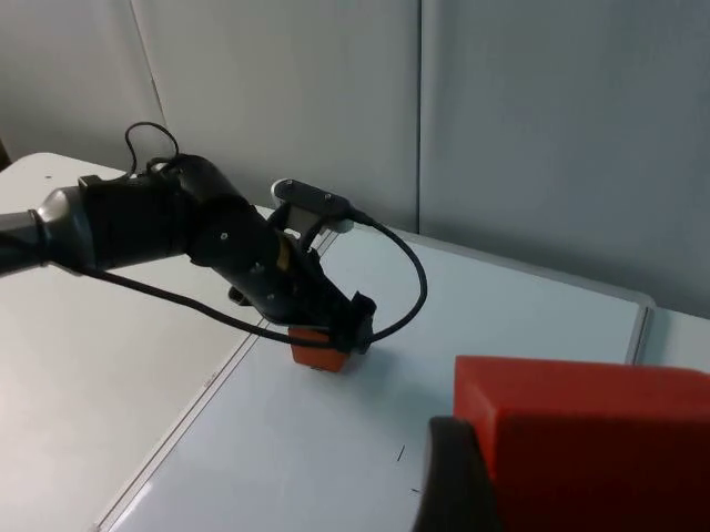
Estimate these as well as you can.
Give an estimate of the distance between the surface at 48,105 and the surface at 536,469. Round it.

1.15 m

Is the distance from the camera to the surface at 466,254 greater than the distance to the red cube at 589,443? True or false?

true

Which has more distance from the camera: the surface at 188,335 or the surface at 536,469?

the surface at 188,335

